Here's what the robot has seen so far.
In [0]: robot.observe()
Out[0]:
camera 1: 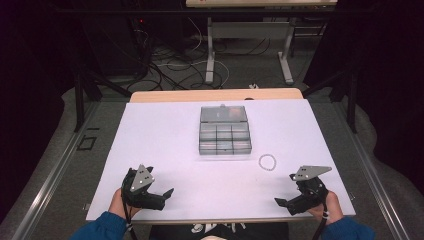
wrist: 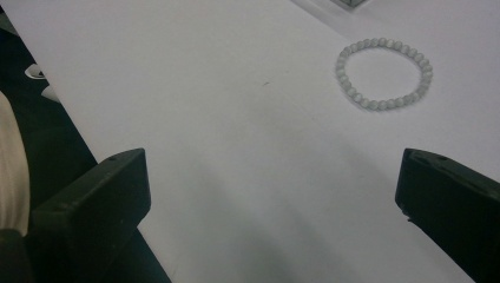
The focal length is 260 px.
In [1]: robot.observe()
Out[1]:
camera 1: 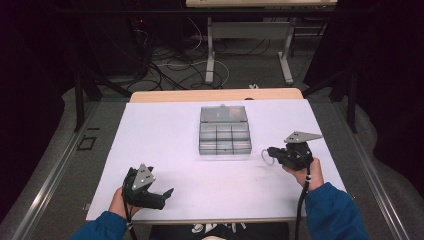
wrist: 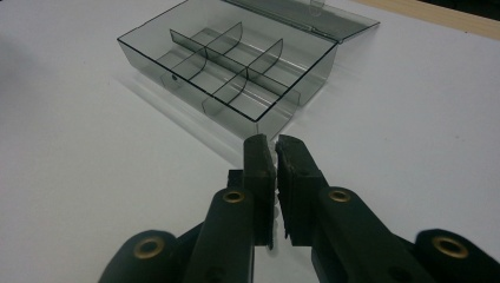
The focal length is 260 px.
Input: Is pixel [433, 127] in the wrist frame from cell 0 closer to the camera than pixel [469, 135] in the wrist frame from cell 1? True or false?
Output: True
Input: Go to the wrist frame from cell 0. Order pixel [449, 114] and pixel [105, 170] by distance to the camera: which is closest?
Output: Pixel [105, 170]
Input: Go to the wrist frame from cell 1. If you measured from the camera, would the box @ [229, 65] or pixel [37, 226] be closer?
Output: Pixel [37, 226]
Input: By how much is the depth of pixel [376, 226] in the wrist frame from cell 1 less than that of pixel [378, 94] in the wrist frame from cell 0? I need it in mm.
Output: 114 mm
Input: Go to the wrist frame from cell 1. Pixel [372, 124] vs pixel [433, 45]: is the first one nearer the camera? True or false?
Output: True
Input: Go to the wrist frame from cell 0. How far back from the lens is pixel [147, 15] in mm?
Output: 222 mm
